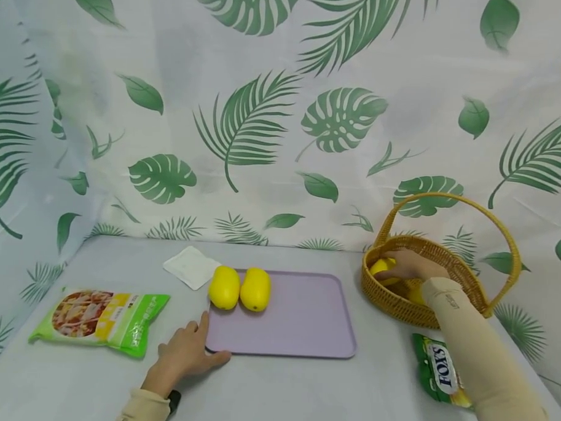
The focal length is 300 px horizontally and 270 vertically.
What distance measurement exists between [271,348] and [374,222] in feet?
1.31

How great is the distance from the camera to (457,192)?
65.7 cm

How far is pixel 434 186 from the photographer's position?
0.65 metres

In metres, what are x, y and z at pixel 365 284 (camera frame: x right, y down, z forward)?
(0.192, 0.188, 0.690)

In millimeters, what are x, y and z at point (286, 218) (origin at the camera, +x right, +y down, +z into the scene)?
(14, 22, 743)

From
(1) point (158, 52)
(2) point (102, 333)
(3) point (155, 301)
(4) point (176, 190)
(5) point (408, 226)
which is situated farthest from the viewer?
(5) point (408, 226)

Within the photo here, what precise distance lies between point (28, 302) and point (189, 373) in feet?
1.22

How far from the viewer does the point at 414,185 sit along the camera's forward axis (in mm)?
655

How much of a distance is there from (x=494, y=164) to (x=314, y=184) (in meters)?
0.35

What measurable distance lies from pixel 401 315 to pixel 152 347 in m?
0.51

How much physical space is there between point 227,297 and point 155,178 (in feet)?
1.08

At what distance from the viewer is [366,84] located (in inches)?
20.19

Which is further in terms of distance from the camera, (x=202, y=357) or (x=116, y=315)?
(x=116, y=315)

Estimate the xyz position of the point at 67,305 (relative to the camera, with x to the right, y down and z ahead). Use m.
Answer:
(-0.421, 0.208, 0.559)

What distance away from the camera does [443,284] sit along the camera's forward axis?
0.53 meters

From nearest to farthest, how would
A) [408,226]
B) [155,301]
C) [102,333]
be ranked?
[102,333]
[155,301]
[408,226]

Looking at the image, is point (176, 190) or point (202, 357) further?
point (176, 190)

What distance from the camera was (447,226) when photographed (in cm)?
76.6

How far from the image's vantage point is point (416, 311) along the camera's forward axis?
62.7 cm

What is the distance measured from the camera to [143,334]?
1.809 feet

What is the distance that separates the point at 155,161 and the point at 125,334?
384mm

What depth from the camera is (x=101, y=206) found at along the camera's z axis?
698 millimetres

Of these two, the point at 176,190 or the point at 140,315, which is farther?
the point at 176,190
